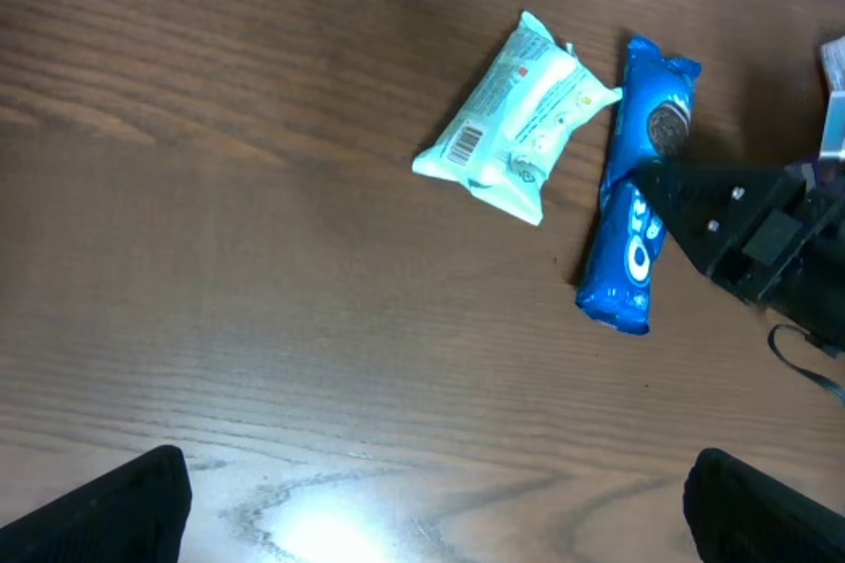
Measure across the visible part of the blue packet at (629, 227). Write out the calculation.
Physical size ≈ 17.9 cm
Edges: (610, 324), (664, 57)
Size in the image = √((664 − 610)² + (324 − 57)²) = 272 px
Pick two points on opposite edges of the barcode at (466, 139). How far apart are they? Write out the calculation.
Physical size ≈ 2.4 cm
Edges: (455, 162), (474, 127)
Size in the image = √((474 − 455)² + (162 − 127)²) = 40 px
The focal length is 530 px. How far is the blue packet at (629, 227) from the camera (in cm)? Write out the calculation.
Depth = focal length × physical size ÷ size in the image = 530 × 17.9 ÷ 272 = 34.9 cm
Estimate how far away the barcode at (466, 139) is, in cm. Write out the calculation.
Depth = focal length × physical size ÷ size in the image = 530 × 2.4 ÷ 40 = 31.8 cm
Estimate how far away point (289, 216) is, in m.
0.318
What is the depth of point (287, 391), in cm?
31.8
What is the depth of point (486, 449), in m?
0.343
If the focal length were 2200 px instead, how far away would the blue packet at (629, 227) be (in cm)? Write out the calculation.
Depth = focal length × physical size ÷ size in the image = 2200 × 17.9 ÷ 272 = 144.8 cm
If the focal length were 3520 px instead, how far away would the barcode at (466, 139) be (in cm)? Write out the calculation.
Depth = focal length × physical size ÷ size in the image = 3520 × 2.4 ÷ 40 = 211.2 cm
